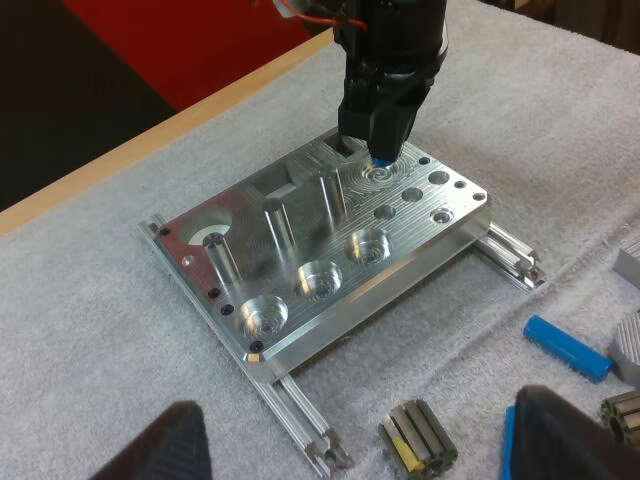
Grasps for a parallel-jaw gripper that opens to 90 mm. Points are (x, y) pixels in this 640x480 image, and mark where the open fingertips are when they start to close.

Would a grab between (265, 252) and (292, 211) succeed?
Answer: Yes

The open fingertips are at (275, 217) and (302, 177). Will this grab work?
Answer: No

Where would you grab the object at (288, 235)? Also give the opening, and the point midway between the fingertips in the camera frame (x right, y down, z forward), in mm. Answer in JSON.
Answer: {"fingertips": [[259, 239], [303, 224]], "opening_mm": 38, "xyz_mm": [-41, -15, 487]}

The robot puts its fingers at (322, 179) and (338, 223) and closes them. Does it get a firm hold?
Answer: Yes

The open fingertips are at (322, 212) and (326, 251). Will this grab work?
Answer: No

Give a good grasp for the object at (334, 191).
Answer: [[312, 205], [356, 194]]

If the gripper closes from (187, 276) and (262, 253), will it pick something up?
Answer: Yes

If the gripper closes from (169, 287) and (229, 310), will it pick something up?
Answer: No

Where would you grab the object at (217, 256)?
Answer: [[202, 276], [247, 255]]

